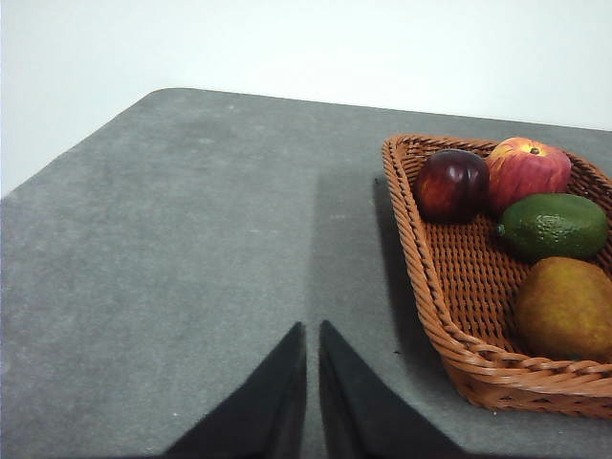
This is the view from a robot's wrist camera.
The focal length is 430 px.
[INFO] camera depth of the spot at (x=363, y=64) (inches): 27
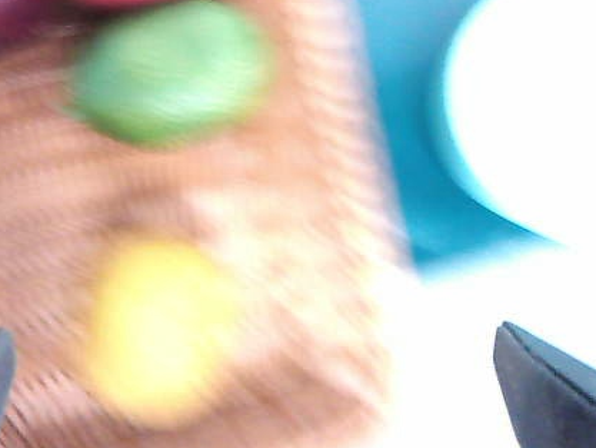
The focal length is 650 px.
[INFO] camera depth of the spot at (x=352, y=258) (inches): 10
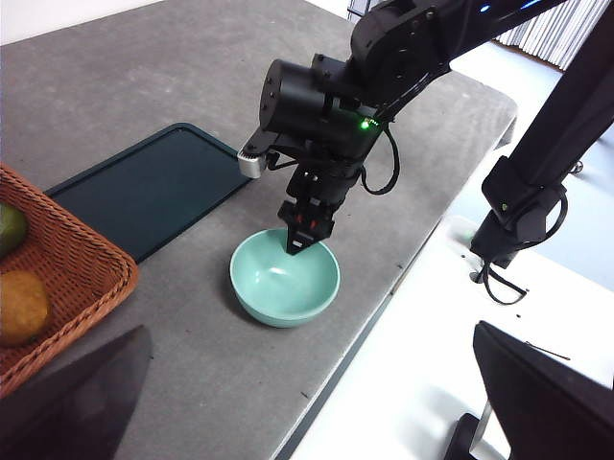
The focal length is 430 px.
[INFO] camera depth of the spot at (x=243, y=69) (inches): 34
